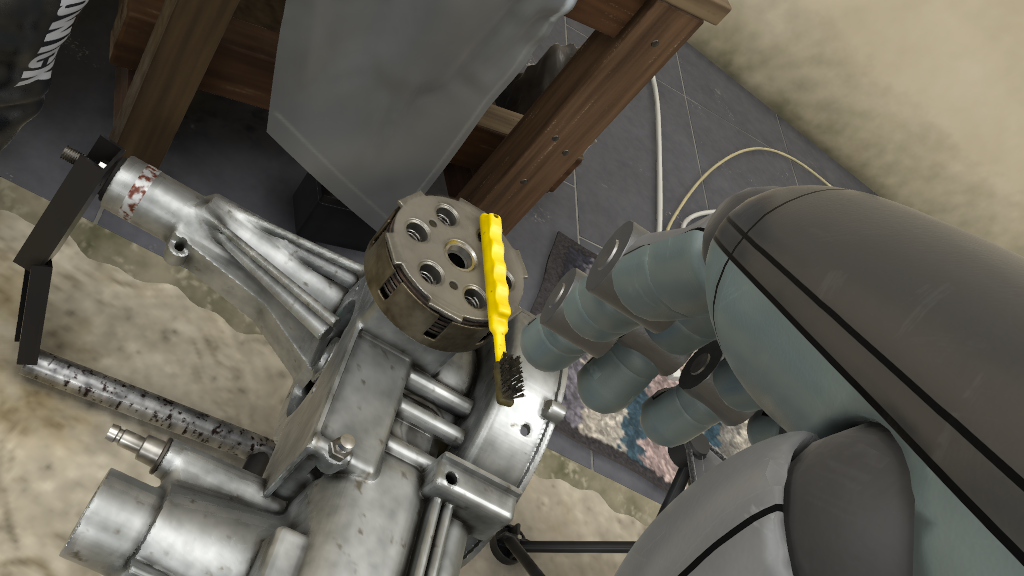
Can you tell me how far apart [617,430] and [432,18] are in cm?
61.4

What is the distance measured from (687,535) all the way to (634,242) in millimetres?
107

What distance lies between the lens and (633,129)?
1.71 metres

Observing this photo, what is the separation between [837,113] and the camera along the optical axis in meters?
2.14

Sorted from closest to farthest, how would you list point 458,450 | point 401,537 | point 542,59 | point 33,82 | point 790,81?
point 401,537, point 458,450, point 33,82, point 542,59, point 790,81

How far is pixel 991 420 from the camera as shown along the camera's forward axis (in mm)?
75

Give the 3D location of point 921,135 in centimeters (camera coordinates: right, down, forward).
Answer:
(97.1, -36.1, 213.1)

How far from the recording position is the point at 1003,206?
7.213ft

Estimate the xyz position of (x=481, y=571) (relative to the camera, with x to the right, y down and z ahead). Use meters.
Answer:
(-0.033, 0.304, 0.964)

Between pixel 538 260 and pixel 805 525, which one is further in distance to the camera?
pixel 538 260

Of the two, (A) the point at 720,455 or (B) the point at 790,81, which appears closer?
(A) the point at 720,455

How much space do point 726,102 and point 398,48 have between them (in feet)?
4.48

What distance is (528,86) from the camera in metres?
1.27

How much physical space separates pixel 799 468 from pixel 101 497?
53.0cm

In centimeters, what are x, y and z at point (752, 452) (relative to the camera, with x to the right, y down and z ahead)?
(2.5, 1.7, 9.4)

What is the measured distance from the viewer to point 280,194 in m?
1.09

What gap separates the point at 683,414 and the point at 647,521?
95.5cm

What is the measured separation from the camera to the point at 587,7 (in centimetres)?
88.3

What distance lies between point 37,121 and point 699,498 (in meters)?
1.03

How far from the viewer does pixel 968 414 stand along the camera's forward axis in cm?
7.7

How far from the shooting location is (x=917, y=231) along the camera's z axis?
0.11 meters

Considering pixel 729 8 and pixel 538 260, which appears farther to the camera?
pixel 538 260

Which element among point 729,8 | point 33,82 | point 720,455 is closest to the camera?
point 33,82
